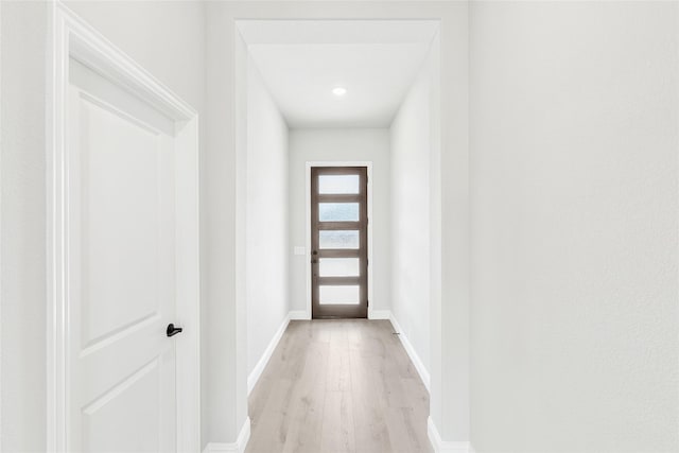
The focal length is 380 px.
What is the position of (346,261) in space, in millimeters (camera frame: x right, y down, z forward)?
(102, 515, 5535)

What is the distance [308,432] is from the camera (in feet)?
8.05

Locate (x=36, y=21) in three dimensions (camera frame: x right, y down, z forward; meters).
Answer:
(-0.75, -0.51, 0.94)

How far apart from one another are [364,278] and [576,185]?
14.8 ft

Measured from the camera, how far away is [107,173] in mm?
1311

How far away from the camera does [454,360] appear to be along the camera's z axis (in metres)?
2.11

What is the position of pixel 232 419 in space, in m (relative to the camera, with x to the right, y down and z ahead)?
(-0.60, 1.08, 2.11)

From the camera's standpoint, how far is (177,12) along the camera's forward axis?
173 cm

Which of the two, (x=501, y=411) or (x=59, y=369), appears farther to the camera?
(x=501, y=411)

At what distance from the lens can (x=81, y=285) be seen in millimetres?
1177

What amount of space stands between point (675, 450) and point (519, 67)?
4.28 ft

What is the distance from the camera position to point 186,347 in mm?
1844

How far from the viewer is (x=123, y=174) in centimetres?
140

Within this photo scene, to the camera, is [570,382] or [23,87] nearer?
[23,87]

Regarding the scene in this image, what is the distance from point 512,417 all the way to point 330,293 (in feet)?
13.3

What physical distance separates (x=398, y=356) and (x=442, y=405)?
1814mm

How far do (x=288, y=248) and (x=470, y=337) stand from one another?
11.7 ft

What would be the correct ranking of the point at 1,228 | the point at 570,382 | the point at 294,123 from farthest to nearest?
1. the point at 294,123
2. the point at 570,382
3. the point at 1,228

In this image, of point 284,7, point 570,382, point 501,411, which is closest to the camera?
point 570,382

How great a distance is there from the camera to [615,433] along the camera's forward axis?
3.21 feet

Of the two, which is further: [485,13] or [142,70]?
[485,13]

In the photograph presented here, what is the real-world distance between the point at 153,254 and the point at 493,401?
1.70 metres

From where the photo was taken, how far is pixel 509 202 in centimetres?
160
